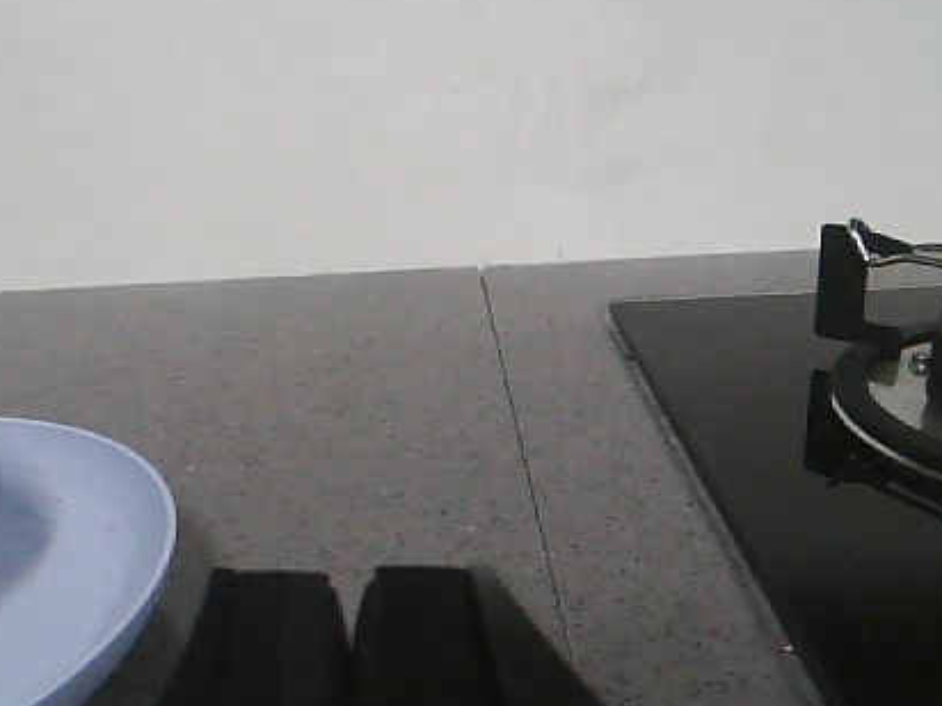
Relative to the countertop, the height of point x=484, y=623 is 5.2 inches.
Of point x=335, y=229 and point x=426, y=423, point x=426, y=423 is lower.
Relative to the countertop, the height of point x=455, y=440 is 0.0 inches.
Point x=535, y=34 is 5.2 inches above the countertop.
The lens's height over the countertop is 7.6 inches.
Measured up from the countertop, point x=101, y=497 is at 0.6 inches.
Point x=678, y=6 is 5.7 inches above the countertop.
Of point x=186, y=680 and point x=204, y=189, point x=186, y=680 is higher.
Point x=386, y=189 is 1.9 inches above the countertop.
